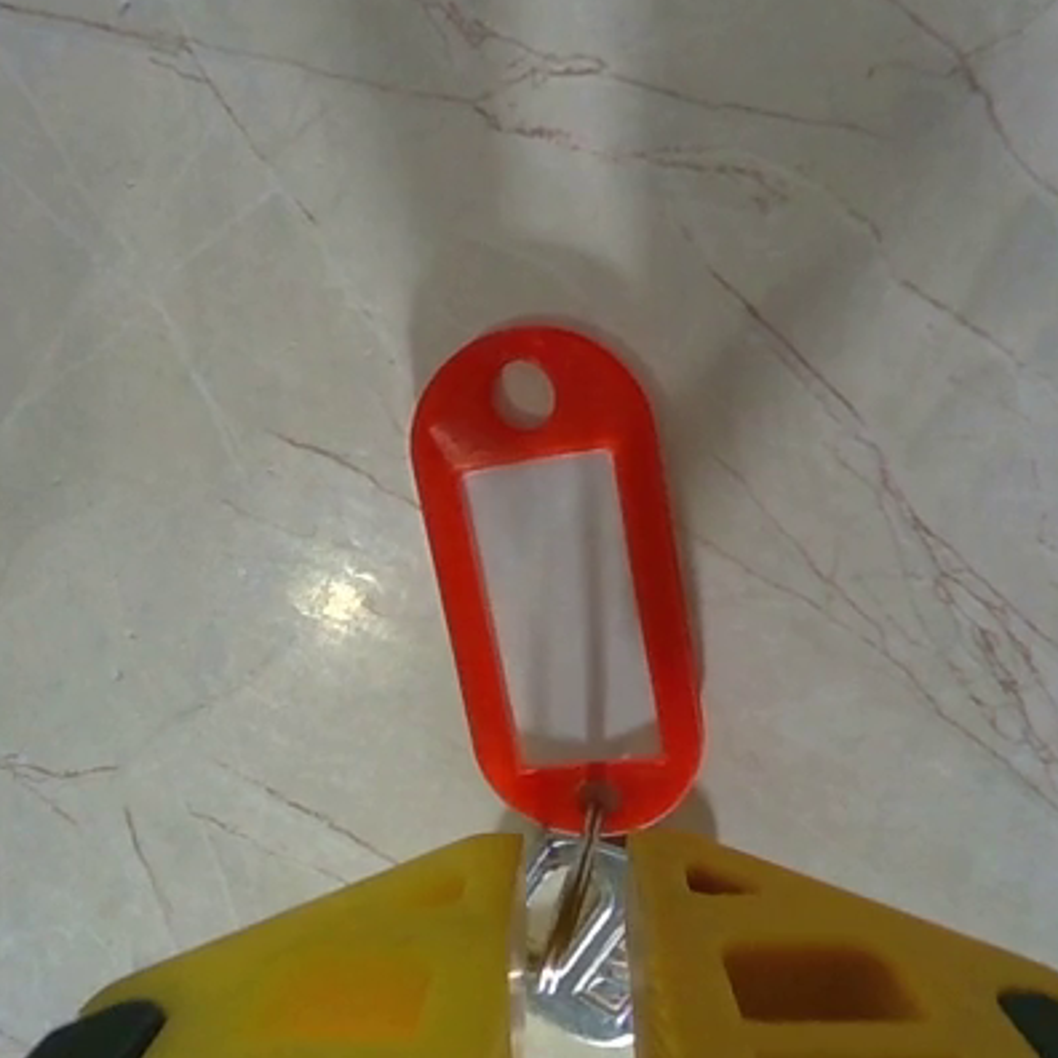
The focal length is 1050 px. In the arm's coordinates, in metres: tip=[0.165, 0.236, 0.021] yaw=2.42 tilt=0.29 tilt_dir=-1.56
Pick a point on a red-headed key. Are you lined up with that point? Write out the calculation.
Red-headed key: at (559, 605)
Going straight down, the gripper lands at: (594, 824)
Error right in the picture ≈ -0.003 m
Error up in the picture ≈ 0.023 m
Picture right, in the arm's axes = (cos(yaw), sin(yaw)) = (cos(2.42), sin(2.42)) = (-0.751, 0.661)
Picture up, in the arm's axes = (-sin(yaw), cos(yaw)) = (-0.661, -0.751)
Move = error right × picture right + error up × picture up = -0.003 × (-0.751, 0.661) + 0.023 × (-0.661, -0.751) = (-0.013, -0.019) m
New position = tip + move = (0.165, 0.236) + (-0.013, -0.019) = (0.152, 0.217) m
Distance to move = √((-0.013)² + (-0.019)²) = 0.023 m
Lined up (within 0.02 m)? 0.023 ≥ 0.02, so no
